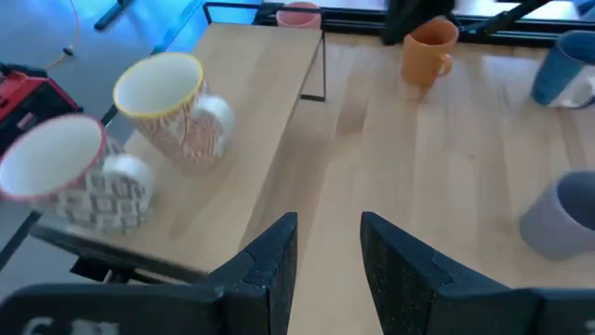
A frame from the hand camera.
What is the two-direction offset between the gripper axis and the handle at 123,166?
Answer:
Move 156 millimetres to the left and 24 millimetres down.
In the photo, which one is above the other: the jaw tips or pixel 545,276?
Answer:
In the photo, the jaw tips are above pixel 545,276.
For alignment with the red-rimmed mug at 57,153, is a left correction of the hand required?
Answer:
yes
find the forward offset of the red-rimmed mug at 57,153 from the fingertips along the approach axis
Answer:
The red-rimmed mug at 57,153 is 151 millimetres ahead.
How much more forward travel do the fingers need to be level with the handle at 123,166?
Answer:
134 millimetres along the approach axis.
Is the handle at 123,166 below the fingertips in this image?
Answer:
No.
